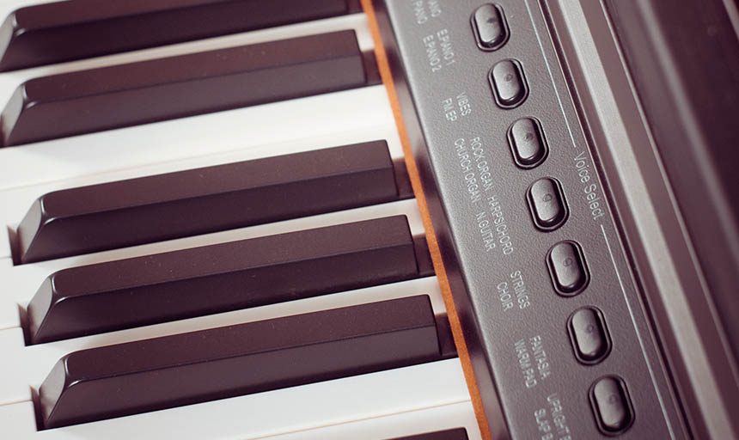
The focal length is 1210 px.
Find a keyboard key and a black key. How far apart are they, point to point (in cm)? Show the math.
Keyboard key: at (239, 361), depth ≈ 28.4 cm
Black key: at (223, 278), depth ≈ 29.1 cm
Offset in the image plane ≈ 2.0 cm
Depth offset = 29.1 - 28.4 = 0.7 cm
Distance = √(offset in the image plane² + depth offset²) = √(2.0² + 0.7²) = 2.1 cm
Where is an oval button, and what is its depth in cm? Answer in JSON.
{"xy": [589, 335], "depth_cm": 26.7}
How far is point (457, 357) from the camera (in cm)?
28.8
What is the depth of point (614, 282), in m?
0.268
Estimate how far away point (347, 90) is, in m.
0.314
